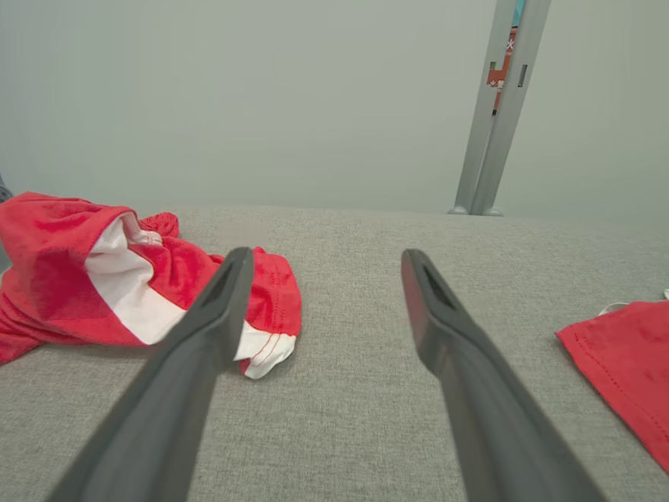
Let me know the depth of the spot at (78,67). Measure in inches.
That's 23.7 inches.

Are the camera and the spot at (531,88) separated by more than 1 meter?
No

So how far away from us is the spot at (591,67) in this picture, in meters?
I'd say 0.585 meters.

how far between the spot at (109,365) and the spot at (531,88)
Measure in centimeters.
Roughly 68.8 centimeters.

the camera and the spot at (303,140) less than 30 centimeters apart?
No

